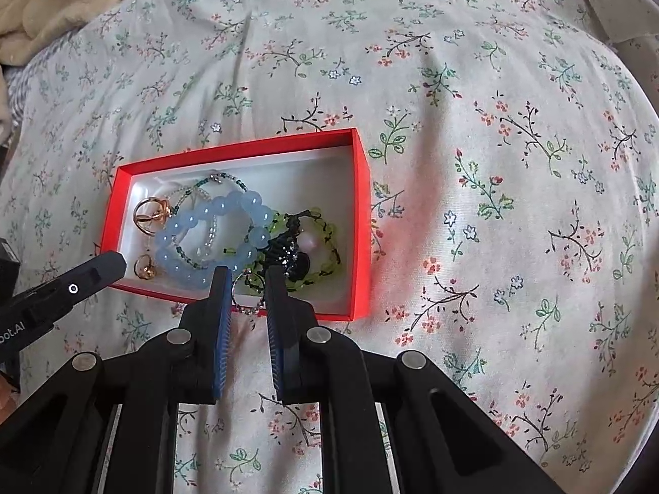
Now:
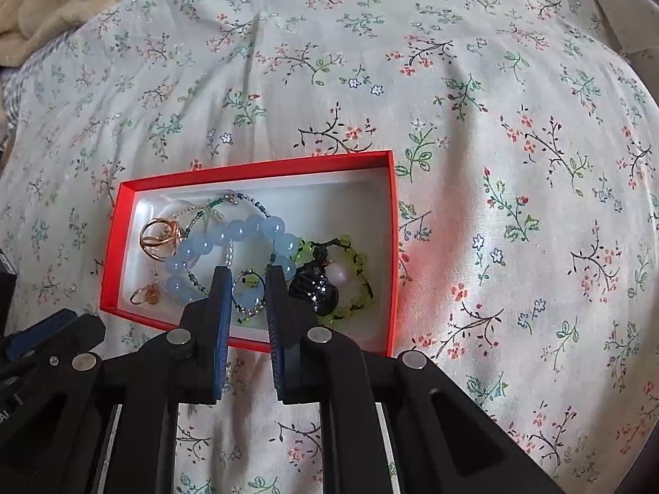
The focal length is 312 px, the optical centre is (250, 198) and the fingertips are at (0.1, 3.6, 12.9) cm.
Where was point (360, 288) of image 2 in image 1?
[328, 255]
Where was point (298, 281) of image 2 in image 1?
[271, 247]
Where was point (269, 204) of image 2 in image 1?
[248, 182]
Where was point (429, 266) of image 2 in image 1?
[402, 242]
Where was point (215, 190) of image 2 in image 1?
[202, 171]
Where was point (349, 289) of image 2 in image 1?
[319, 256]
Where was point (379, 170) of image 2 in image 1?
[346, 147]
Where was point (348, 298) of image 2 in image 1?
[318, 264]
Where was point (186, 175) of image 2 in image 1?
[177, 157]
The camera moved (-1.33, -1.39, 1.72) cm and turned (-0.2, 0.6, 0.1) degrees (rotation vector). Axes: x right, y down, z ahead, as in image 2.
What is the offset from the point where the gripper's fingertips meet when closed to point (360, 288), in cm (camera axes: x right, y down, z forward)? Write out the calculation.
In image 1: (328, 255)
Lens distortion: too large to triangulate
Depth by eye ≈ 13.4 cm
Right of the camera ≈ 5.1 cm
Down from the camera ≈ 4.2 cm
From the fingertips = (right, down, depth) - fingertips = (5.1, 4.2, 13.4) - (0.1, 3.6, 12.9) = (5.0, 0.6, 0.5) cm
Between the fingers? maybe
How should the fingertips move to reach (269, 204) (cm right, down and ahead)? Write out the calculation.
In image 1: (248, 182)
Lens distortion: small
With the camera's turn undone = (248, 182) rotated by (0.2, -0.6, -0.1) degrees = (245, 181)
Parallax in x = 245 - 269 = -24 px
Pixels from centre = 245 - 250 = -5 px
Depth = (focal length · move right - pixels from centre · move ahead) / parallax = (312 · (-1.33) - (-5) · 1.72) / (-24) = (-414.96 - (-8.6)) / (-24) = -406.36 / (-24) = 16.9 cm
Right of the camera = (x - centre x) · depth / focal length = (269 - 250) · 16.9 / 312 = 1.0 cm
Down from the camera = (y - centre y) · depth / focal length = (204 - 198) · 16.9 / 312 = 0.3 cm
From the fingertips = (right, down, depth) - fingertips = (1.0, 0.3, 16.9) - (0.1, 3.6, 12.9) = (0.9, -3.3, 4.0) cm
Between the fingers? no
